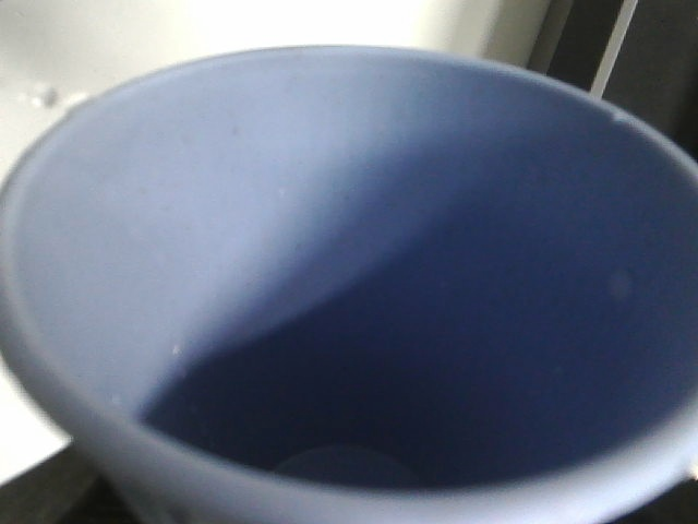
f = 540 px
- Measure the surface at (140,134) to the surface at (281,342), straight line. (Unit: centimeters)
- ~5.3 cm
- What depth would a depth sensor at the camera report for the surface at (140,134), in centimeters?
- ~7.9 cm
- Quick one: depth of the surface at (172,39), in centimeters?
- ~31.7 cm
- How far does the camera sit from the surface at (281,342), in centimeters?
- ~11.4 cm
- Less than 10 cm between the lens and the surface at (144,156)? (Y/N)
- Y
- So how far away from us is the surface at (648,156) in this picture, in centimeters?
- ~6.9 cm
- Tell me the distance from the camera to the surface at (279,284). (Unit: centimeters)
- ~10.6 cm
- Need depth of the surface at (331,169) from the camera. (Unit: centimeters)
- ~9.8 cm
